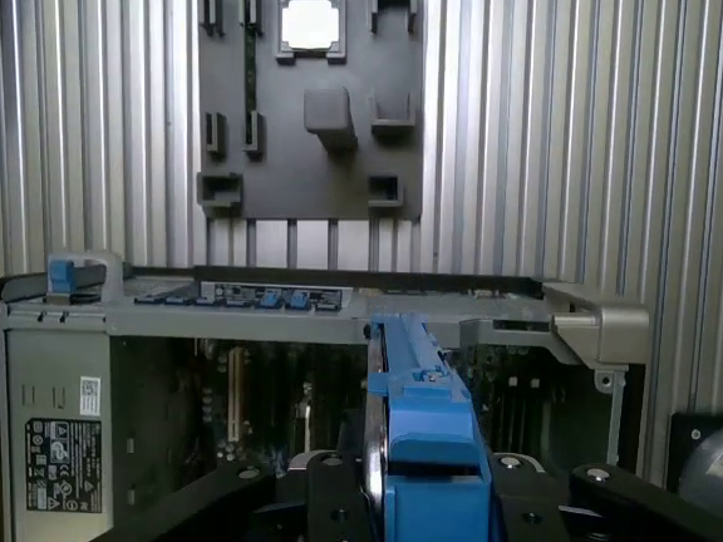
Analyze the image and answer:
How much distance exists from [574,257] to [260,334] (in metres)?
0.314

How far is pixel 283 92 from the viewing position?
1.484 ft

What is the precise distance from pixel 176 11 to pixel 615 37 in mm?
410

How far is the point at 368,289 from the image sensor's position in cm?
44.8

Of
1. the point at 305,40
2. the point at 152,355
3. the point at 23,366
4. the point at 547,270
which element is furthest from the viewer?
the point at 547,270

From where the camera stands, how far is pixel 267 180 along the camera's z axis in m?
0.460

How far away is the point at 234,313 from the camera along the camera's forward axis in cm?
30.7

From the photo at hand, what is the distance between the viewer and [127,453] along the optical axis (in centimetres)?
34.4

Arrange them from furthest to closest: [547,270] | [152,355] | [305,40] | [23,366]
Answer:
[547,270] → [305,40] → [152,355] → [23,366]

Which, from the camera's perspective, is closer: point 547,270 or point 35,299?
point 35,299

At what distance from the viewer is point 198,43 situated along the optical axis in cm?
45.1

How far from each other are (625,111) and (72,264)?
18.82 inches

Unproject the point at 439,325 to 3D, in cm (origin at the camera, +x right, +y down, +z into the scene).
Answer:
(4.9, 3.4, 30.4)

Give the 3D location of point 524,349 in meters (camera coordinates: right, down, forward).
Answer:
(0.150, 0.073, 0.451)

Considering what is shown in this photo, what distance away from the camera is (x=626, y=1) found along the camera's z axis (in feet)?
1.469

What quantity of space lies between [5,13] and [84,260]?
297 millimetres

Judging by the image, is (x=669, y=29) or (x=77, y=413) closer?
(x=77, y=413)

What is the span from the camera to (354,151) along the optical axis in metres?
0.457

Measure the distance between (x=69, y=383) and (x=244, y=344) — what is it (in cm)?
16.3

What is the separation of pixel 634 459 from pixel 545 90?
0.324m

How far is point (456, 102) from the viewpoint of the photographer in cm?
45.8

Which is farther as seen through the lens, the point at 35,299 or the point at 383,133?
the point at 383,133

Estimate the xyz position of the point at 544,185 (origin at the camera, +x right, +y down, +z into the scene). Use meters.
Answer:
(0.173, -0.081, 0.461)
